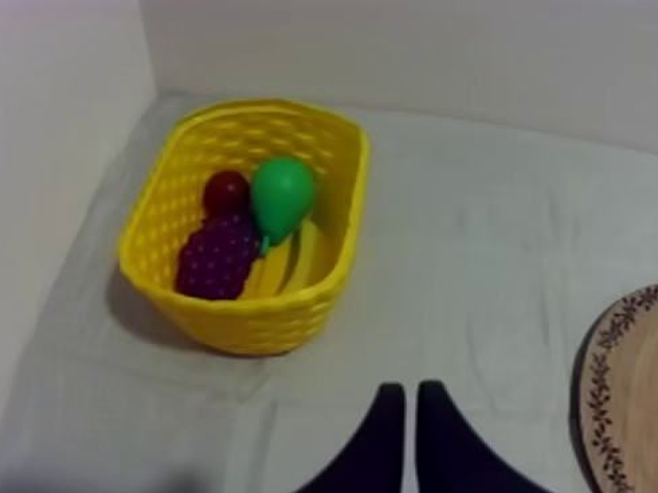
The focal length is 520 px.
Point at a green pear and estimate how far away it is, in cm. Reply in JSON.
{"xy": [281, 194], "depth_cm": 46.6}
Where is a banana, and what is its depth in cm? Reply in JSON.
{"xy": [306, 257], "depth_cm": 49.8}
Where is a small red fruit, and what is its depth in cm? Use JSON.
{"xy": [224, 191], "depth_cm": 47.9}
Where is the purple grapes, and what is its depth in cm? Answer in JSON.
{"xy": [216, 258], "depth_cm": 43.4}
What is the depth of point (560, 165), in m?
0.618
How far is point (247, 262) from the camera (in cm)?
44.8
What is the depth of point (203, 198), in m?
0.488
